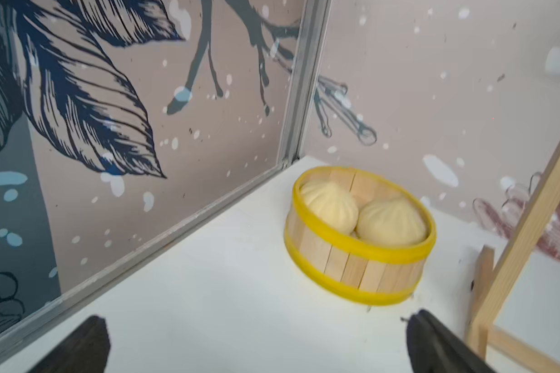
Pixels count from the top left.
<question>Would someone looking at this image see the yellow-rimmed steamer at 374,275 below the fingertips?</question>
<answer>No.</answer>
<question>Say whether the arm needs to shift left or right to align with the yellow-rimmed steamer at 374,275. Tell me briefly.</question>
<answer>Going by the photo, right.</answer>
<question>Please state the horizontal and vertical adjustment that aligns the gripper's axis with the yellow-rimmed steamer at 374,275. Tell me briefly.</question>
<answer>You'd move 119 millimeters to the right and 146 millimeters down.</answer>
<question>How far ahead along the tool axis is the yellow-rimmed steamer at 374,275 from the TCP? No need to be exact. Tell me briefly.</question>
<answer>155 millimeters in the pointing direction.</answer>
